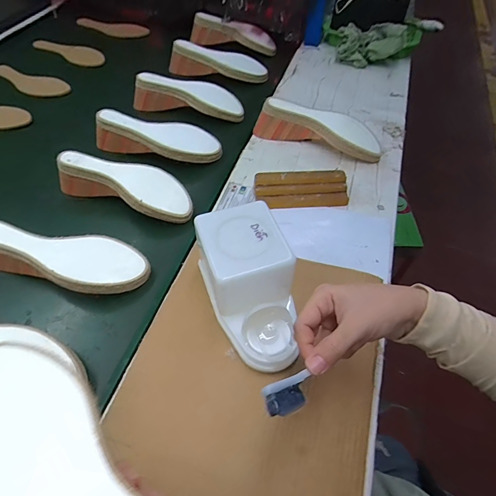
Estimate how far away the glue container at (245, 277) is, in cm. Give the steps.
Endpoints: (227, 208), (281, 371)
Real span ≈ 21.2 cm
Apparent span = √((281 - 227)² + (371 - 208)²) = 172 px
Focal length ≈ 330 px
Distance = focal length · real span / apparent span = 330 · 21.2 / 172 = 40.7 cm
